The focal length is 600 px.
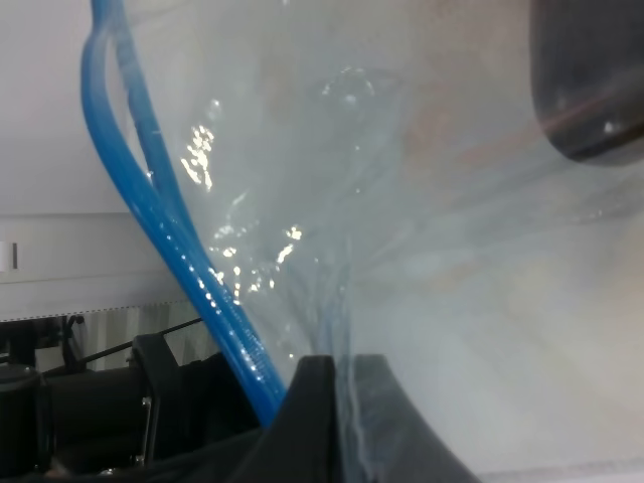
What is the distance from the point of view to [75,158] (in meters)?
1.044

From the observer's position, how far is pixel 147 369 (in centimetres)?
65.2

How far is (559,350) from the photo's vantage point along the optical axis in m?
0.247

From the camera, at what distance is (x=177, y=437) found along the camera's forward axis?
2.167 ft

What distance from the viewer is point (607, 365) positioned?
9.38 inches

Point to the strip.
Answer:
[161,201]

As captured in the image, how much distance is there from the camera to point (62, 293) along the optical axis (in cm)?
173.2

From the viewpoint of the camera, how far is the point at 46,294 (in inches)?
68.17
